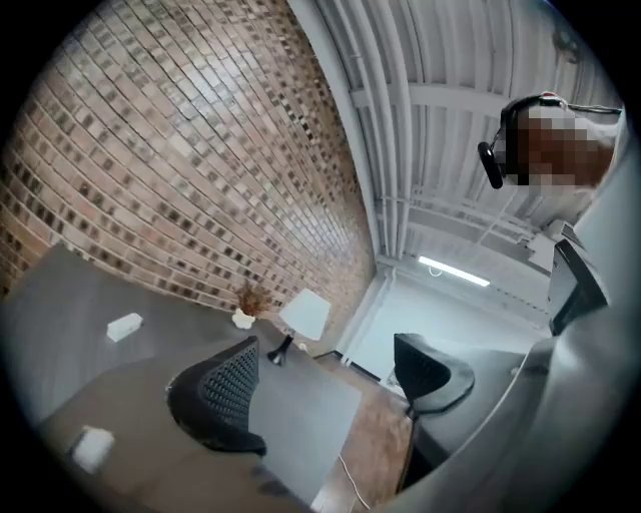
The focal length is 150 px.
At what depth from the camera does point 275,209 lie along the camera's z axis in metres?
0.901

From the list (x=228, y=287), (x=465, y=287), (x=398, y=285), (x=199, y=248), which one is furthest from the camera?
(x=398, y=285)

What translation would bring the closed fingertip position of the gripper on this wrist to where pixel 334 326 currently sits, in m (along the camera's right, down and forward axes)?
(0.155, 1.157, 2.456)

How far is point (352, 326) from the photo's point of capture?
133.89 inches

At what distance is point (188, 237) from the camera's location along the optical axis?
1.833 ft

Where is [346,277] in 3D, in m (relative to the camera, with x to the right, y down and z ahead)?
(0.312, 0.275, 2.206)

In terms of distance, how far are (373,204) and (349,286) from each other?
1.327 meters

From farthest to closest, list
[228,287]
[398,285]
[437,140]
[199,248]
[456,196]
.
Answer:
1. [398,285]
2. [456,196]
3. [437,140]
4. [228,287]
5. [199,248]

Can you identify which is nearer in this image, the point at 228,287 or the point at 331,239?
the point at 228,287

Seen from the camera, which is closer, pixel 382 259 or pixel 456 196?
pixel 456 196

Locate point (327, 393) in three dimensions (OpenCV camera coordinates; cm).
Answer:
(0.9, 59.4, 53.6)

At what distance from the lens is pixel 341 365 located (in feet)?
9.019

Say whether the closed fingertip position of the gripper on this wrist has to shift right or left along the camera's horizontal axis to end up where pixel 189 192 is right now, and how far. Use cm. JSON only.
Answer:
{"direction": "left", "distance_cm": 59.5}

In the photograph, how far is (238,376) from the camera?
2.21 inches

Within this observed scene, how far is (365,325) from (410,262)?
167.9 centimetres

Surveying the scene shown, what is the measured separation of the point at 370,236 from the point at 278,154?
2.003m

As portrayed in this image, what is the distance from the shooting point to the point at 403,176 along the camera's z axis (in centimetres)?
143.5

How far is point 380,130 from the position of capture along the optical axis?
108.0cm

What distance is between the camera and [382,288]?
339.2cm

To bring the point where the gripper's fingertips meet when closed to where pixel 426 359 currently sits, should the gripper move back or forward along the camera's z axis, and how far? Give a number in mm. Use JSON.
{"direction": "back", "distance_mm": 57}

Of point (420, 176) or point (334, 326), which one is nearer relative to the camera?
point (420, 176)

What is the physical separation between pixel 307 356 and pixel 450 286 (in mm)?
3033

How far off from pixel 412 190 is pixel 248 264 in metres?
2.036

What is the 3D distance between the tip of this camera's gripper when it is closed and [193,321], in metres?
0.669

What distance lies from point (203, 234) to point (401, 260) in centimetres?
321.4

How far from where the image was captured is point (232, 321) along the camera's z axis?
0.692 m

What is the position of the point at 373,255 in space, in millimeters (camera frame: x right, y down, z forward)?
(976, -49, 2984)
